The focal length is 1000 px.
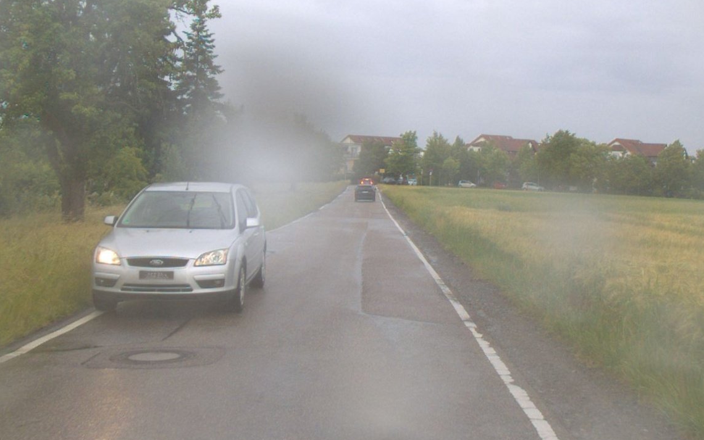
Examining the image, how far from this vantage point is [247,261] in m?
12.4

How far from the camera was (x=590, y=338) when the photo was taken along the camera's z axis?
917cm

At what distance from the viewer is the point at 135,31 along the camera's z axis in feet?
83.0

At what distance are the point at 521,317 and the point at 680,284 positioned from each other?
2.75 metres

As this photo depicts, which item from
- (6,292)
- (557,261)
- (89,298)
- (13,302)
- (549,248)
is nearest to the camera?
(6,292)

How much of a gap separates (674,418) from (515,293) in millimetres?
6752

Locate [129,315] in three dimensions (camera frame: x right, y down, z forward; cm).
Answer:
(-258, 106, 1181)

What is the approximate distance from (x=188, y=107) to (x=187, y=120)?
2672mm

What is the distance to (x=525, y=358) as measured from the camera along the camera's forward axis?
9128 mm

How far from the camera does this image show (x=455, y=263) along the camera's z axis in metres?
20.3

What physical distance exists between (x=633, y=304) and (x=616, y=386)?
5.38ft

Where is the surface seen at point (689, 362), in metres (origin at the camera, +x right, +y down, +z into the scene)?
(2.43, 0.98, 7.12)

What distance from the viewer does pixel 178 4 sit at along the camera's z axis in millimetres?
25584

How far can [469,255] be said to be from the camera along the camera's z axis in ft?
67.1

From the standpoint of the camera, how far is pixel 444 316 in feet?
38.7

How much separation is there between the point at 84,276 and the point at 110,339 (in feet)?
10.6

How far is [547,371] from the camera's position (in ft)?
27.6

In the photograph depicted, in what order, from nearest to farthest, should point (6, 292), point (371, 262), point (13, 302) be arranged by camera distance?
point (6, 292) → point (13, 302) → point (371, 262)

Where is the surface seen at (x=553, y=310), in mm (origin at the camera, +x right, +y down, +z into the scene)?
(2223, 957, 10975)

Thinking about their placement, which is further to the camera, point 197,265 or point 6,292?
point 197,265

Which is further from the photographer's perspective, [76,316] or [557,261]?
[557,261]

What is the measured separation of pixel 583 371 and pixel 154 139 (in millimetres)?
65851
